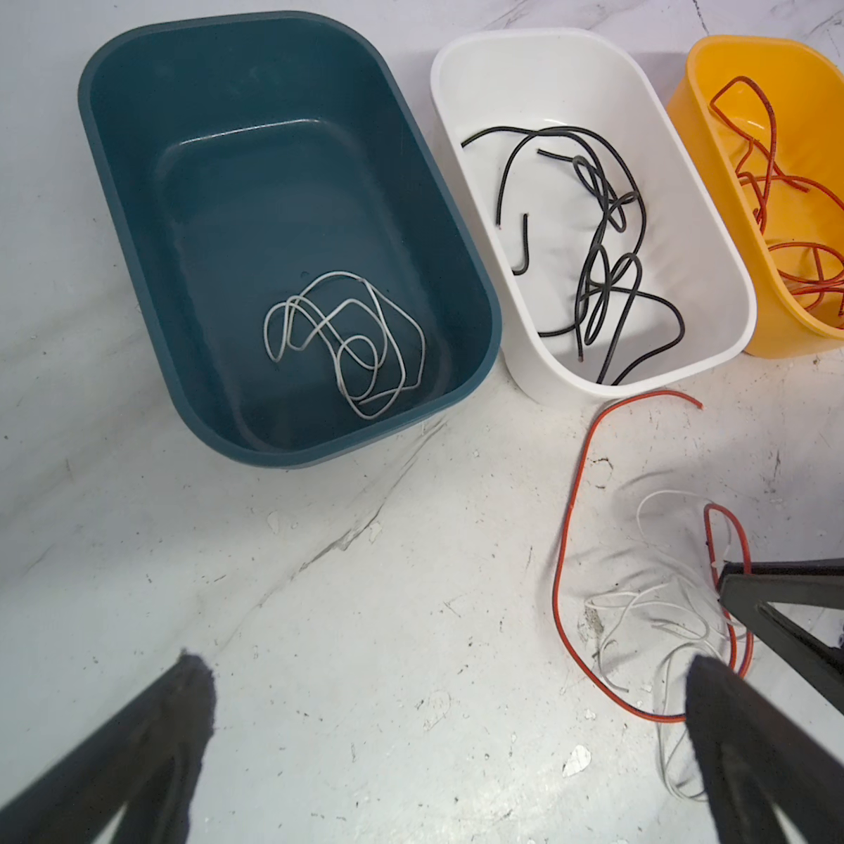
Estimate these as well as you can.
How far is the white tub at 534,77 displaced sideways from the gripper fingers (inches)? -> right 2.5
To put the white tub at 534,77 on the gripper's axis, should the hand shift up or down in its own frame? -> up
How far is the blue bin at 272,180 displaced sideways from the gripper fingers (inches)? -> left 4.6
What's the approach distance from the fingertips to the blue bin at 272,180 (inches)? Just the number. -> 11.3
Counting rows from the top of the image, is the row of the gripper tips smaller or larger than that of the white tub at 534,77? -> larger
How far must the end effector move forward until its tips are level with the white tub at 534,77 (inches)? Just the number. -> 13.9
